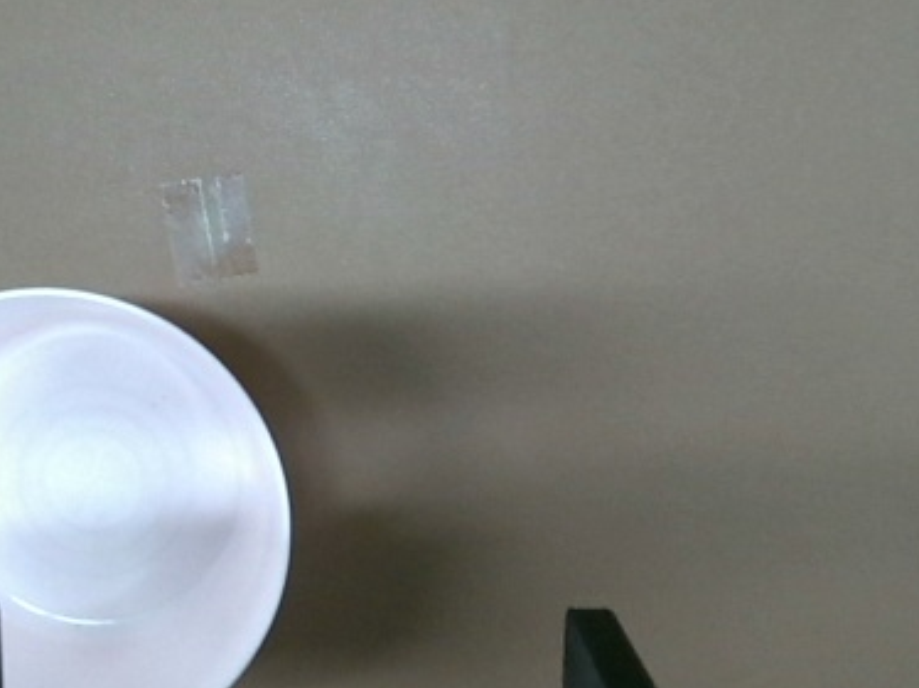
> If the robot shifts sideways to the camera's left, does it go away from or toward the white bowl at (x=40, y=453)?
Toward
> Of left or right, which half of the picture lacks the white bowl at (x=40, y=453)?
Right
